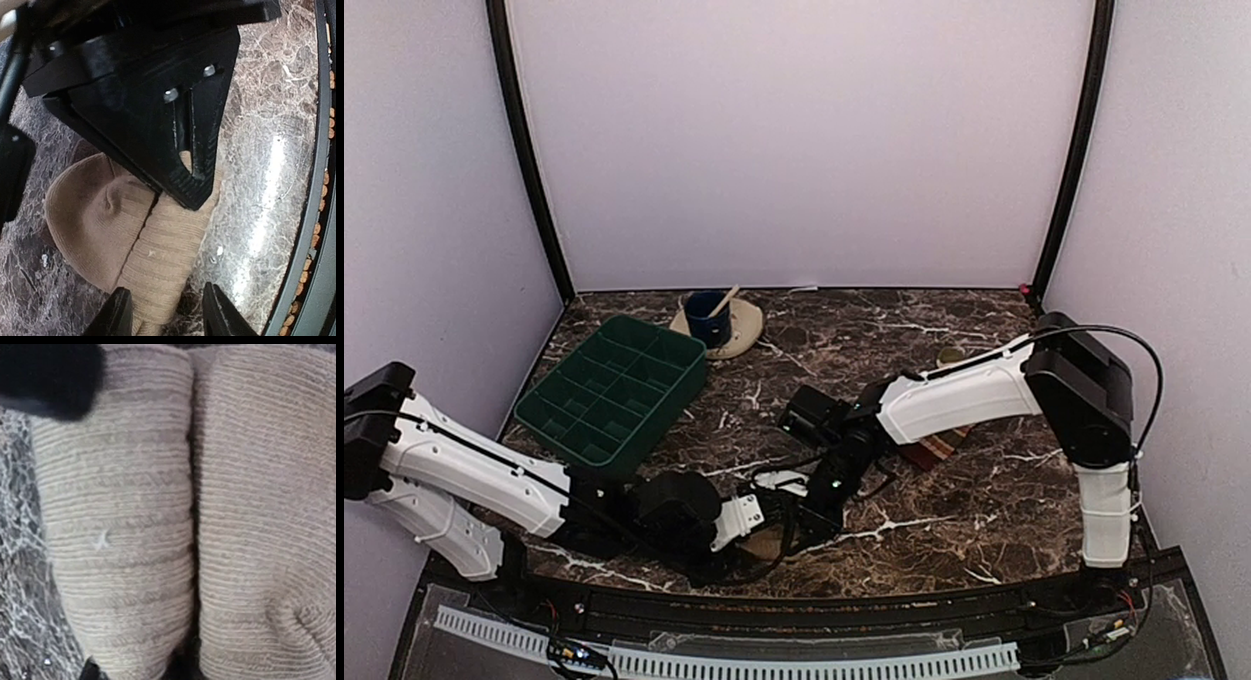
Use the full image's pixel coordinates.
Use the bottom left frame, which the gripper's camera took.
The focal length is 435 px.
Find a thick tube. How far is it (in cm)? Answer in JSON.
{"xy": [117, 527], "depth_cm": 6.8}
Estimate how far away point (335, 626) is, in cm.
6.3
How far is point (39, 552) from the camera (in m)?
0.116
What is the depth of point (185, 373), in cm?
7.0
